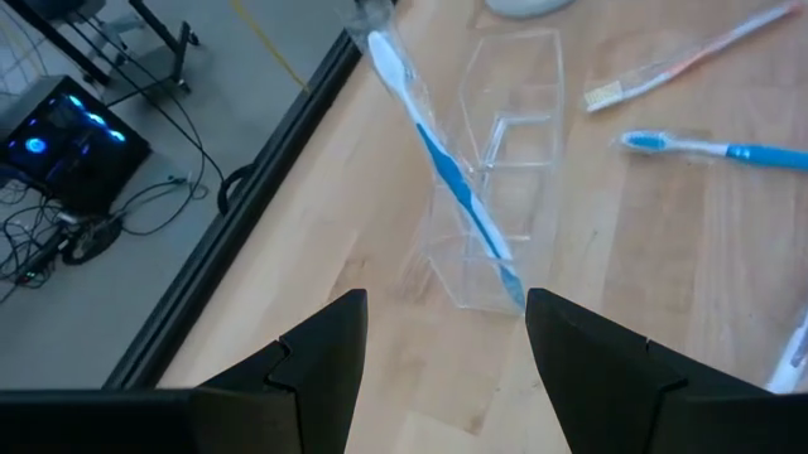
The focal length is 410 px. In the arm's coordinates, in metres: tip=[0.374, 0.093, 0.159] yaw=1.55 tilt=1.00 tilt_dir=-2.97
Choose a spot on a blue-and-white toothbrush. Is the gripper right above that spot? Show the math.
Blue-and-white toothbrush: at (392, 68)
Spot straight below the gripper: (504, 420)
Offset right in the picture ≈ -0.024 m
Offset up in the picture ≈ 0.146 m
Picture right, in the arm's axes = (cos(yaw), sin(yaw)) = (cos(1.55), sin(1.55)) = (0.021, 1.000)
Picture up, in the arm's axes = (-sin(yaw), cos(yaw)) = (-1.000, 0.021)
Move = offset right × picture right + offset up × picture up = -0.024 × (0.021, 1.000) + 0.146 × (-1.000, 0.021) = (-0.147, -0.021) m
New position = tip + move = (0.374, 0.093) + (-0.147, -0.021) = (0.227, 0.072) m
Distance to move = √((-0.147)² + (-0.021)²) = 0.148 m
Lined up (within 0.02 m)? 0.148 ≥ 0.02, so no
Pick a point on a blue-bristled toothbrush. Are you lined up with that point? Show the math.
Blue-bristled toothbrush: at (654, 143)
Spot straight below the gripper: (504, 420)
Offset right in the picture ≈ 0.130 m
Offset up in the picture ≈ 0.171 m
Picture right, in the arm's axes = (cos(yaw), sin(yaw)) = (cos(1.55), sin(1.55)) = (0.021, 1.000)
Picture up, in the arm's axes = (-sin(yaw), cos(yaw)) = (-1.000, 0.021)
Move = offset right × picture right + offset up × picture up = 0.130 × (0.021, 1.000) + 0.171 × (-1.000, 0.021) = (-0.168, 0.134) m
New position = tip + move = (0.374, 0.093) + (-0.168, 0.134) = (0.206, 0.227) m
Distance to move = √((-0.168)² + 0.134²) = 0.215 m
Lined up (within 0.02 m)? 0.215 ≥ 0.02, so no
